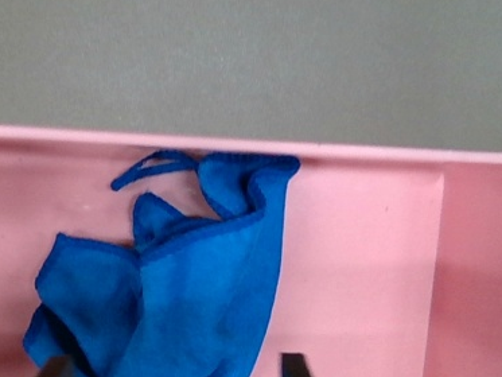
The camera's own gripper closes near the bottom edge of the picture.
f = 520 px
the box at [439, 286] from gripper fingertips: 0.204 m
